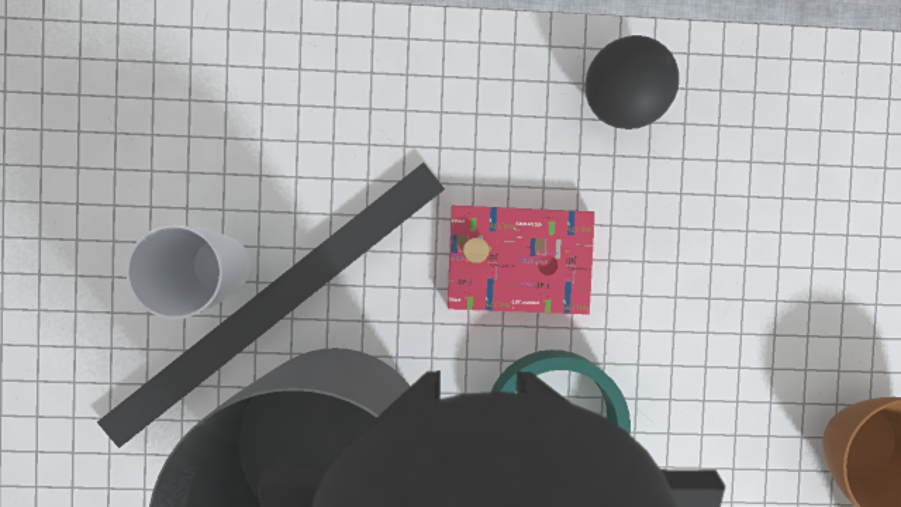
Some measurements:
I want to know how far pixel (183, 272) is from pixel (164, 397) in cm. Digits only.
8.6
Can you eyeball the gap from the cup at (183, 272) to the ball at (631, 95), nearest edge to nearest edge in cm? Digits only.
23.7
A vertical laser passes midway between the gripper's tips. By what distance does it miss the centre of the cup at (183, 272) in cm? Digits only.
15.7
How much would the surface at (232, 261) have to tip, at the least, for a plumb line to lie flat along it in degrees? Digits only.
4
